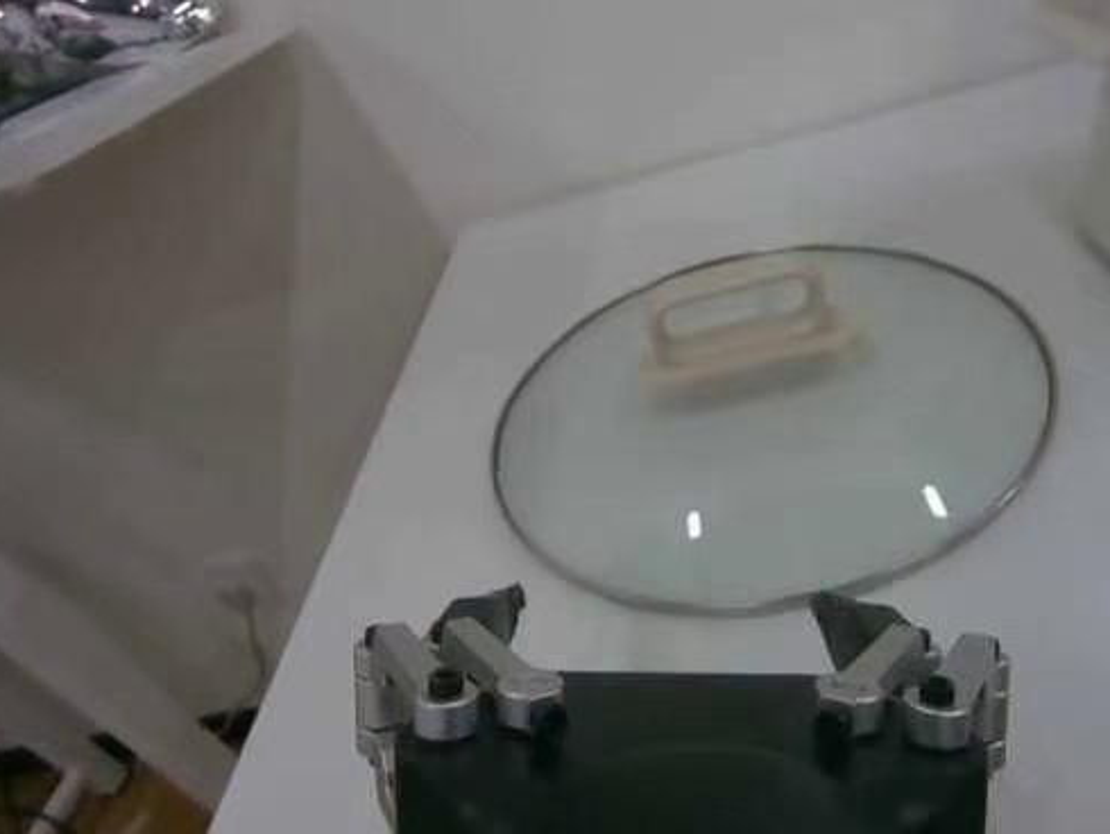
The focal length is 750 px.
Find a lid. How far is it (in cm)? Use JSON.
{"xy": [778, 427], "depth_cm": 36.0}
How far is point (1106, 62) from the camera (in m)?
0.289
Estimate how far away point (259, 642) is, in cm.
109.7
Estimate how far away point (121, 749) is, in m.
1.224
